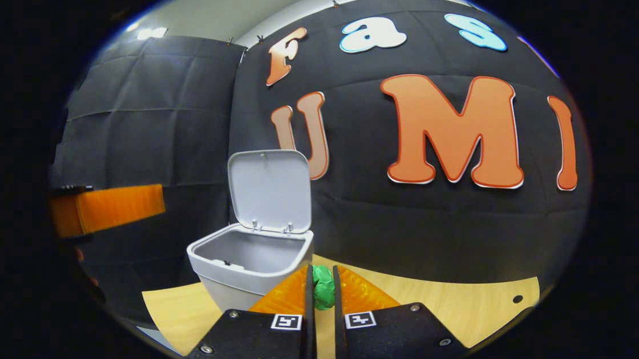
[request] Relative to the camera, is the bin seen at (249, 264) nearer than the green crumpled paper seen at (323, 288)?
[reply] No.
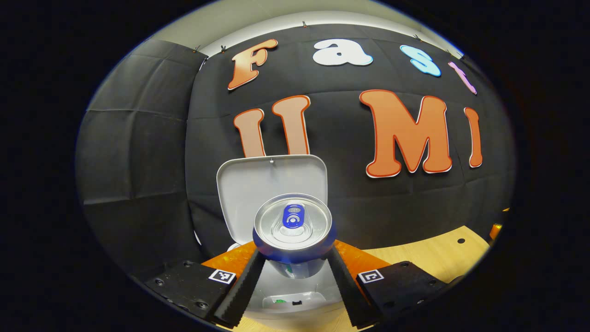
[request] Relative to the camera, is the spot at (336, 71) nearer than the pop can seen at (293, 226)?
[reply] No.
